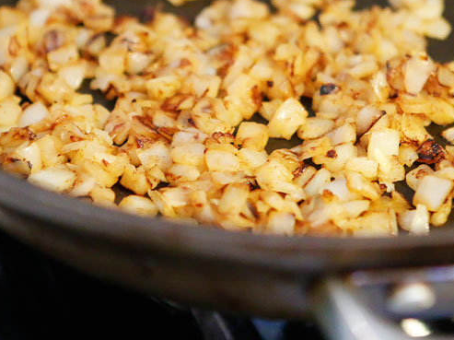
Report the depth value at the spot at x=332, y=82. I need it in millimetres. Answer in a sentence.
The estimated depth of the spot at x=332, y=82 from the camera is 338 mm.
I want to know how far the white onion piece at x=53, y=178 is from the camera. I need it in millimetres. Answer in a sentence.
The white onion piece at x=53, y=178 is at a depth of 305 mm.
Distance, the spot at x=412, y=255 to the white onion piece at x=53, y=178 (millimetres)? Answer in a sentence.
The spot at x=412, y=255 and the white onion piece at x=53, y=178 sit about 111 mm from each other.
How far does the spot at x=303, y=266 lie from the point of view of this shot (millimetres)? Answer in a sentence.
Along the camera's viewing axis, the spot at x=303, y=266 is 244 mm out.
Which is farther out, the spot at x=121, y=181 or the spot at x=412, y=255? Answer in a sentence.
Between the spot at x=121, y=181 and the spot at x=412, y=255, the object deeper in the scene is the spot at x=121, y=181.
